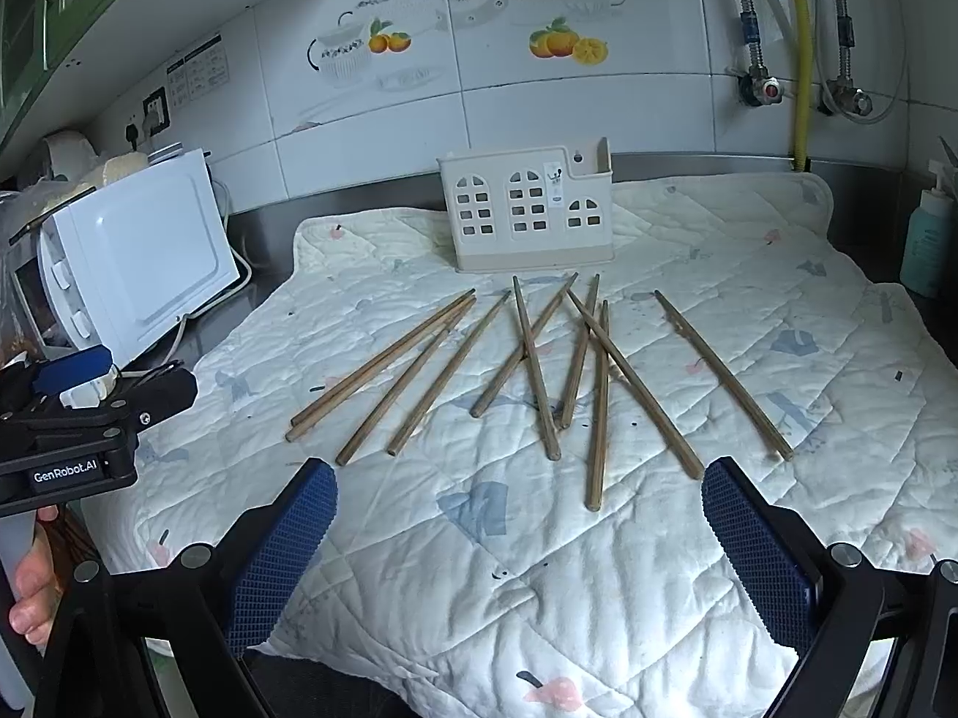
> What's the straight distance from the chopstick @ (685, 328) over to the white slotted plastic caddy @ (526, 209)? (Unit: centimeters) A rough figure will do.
Approx. 23 centimeters.
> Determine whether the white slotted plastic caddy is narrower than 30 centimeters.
Yes.
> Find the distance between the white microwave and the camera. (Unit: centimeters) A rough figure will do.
Approx. 46 centimeters.
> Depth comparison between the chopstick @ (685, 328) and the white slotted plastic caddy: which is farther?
The white slotted plastic caddy.
